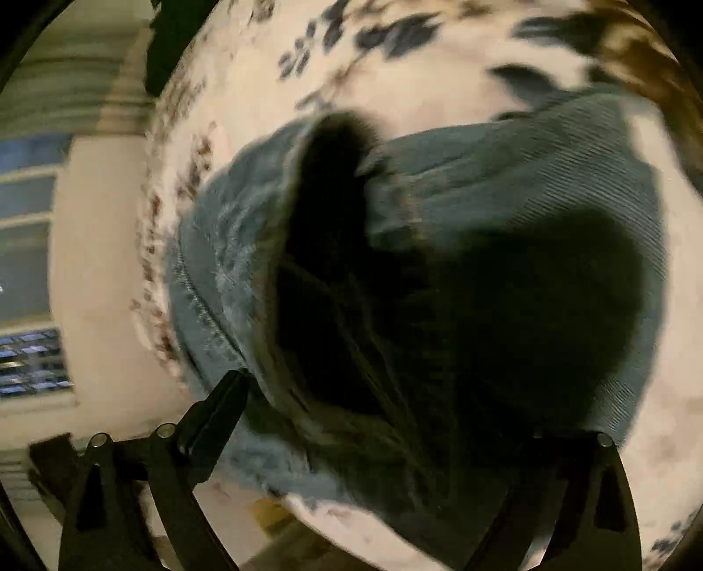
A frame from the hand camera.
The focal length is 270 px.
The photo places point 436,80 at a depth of 8 centimetres.
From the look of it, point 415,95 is 9 centimetres from the camera.
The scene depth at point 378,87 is 10 centimetres.
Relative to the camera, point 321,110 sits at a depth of 12 centimetres.
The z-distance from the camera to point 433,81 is 8 centimetres.
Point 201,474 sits 7 centimetres from the camera.
